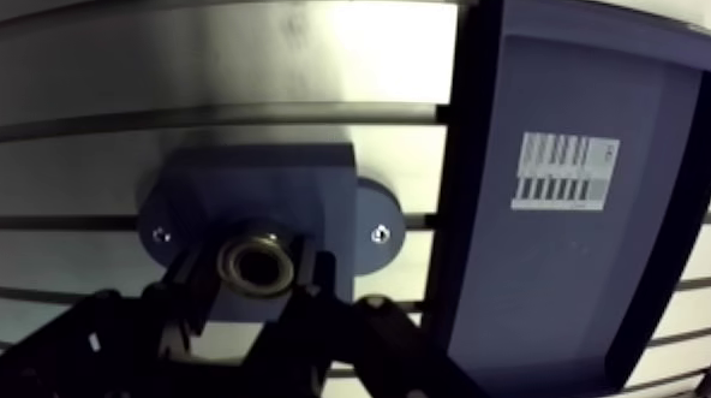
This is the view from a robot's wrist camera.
Can you tell how far the surface at (x=350, y=37) is from the camera (cm)? Just the number.
16.7

Depth estimate for the surface at (x=235, y=325), please. [cm] Just the number.
23.0

camera to the surface at (x=587, y=343) distance pls
[cm] Just the number.
24.2

